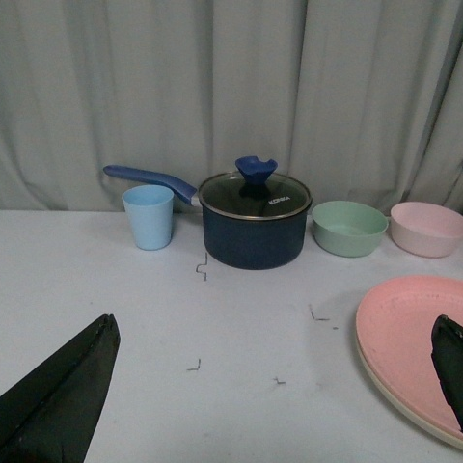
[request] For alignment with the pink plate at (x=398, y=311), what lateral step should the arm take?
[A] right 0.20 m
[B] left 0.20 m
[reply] [A]
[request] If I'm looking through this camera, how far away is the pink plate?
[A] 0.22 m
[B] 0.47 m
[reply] [B]
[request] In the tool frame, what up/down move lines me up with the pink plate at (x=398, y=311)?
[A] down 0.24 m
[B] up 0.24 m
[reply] [A]
